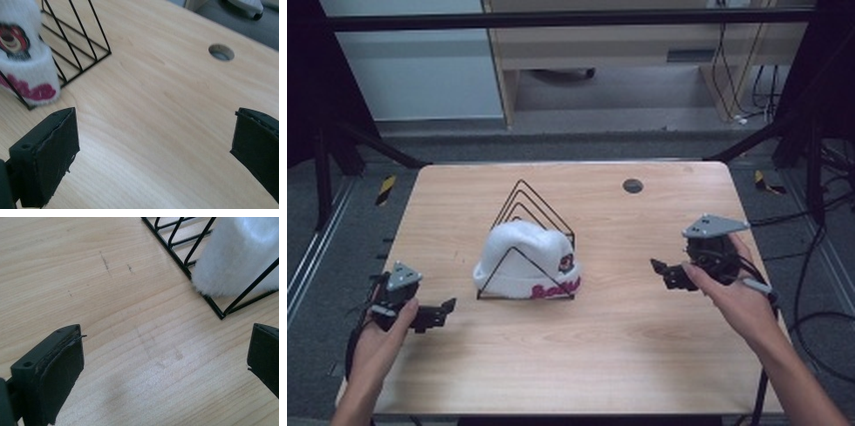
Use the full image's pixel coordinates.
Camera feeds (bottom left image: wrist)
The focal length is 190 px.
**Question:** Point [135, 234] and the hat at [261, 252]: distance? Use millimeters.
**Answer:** The distance is about 143 millimeters.

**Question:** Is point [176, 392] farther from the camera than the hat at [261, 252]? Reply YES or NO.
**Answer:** YES

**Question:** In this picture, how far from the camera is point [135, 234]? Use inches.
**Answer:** Close to 8.6 inches.

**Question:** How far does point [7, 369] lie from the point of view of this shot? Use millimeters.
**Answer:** Point [7, 369] sits about 154 millimeters away.

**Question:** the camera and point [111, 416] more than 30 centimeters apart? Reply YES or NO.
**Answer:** NO

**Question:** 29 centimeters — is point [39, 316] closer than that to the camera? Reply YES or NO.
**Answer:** YES

